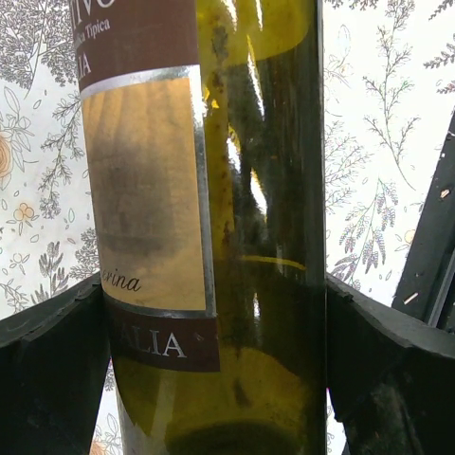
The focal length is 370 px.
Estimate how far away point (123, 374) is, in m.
0.108
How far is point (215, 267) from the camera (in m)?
0.091
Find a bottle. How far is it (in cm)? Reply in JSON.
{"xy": [202, 89], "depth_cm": 8.5}
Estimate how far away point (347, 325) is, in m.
0.111
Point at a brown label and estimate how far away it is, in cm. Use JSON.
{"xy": [123, 37], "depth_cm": 8.6}
